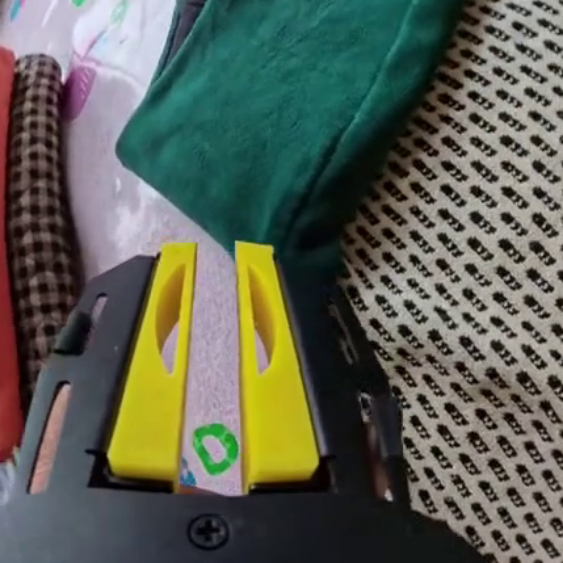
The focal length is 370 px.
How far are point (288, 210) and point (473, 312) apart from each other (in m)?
0.12

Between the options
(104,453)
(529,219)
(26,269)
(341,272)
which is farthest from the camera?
(26,269)

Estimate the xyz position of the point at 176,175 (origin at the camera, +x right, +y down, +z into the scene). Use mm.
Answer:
(-82, -85, 278)

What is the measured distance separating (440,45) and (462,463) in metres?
0.23

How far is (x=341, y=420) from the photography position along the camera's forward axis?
7.6cm

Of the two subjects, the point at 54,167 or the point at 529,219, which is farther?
the point at 54,167

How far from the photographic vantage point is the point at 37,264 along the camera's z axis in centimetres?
38.2

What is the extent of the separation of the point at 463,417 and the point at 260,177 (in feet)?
0.62

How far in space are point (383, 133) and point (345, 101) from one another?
3.5 centimetres

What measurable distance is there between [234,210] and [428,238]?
12.8 cm

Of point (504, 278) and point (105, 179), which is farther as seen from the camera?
point (105, 179)

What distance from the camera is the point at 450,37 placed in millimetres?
175

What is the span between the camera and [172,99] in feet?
0.93

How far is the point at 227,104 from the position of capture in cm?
25.6

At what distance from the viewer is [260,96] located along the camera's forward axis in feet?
0.80

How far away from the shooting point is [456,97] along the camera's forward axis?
188mm

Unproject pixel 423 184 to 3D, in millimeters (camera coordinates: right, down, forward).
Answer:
(81, -52, 200)

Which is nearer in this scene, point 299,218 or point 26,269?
point 299,218

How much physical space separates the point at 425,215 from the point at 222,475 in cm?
24.3

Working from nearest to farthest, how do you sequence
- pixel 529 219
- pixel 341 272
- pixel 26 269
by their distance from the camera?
pixel 529 219
pixel 341 272
pixel 26 269

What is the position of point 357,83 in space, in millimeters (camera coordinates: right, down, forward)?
(50, -117, 204)

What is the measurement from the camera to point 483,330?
0.18 meters

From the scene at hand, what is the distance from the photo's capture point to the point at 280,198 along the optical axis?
226mm
